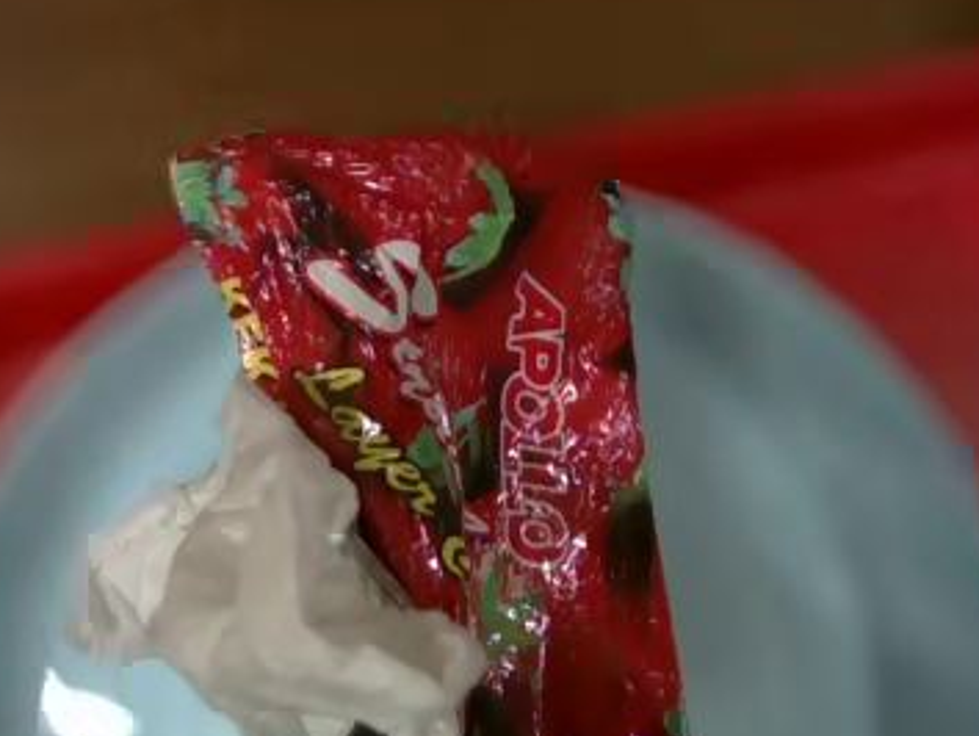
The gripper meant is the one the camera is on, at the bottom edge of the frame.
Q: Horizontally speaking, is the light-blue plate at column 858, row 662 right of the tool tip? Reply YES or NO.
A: YES
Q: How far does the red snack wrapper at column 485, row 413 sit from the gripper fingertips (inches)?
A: It measures 1.3 inches.
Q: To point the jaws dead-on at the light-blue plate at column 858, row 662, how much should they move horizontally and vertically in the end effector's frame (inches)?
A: Go 3.1 inches right and 1.7 inches down.
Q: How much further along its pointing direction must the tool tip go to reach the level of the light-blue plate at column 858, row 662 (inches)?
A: The light-blue plate at column 858, row 662 is 2.3 inches ahead.
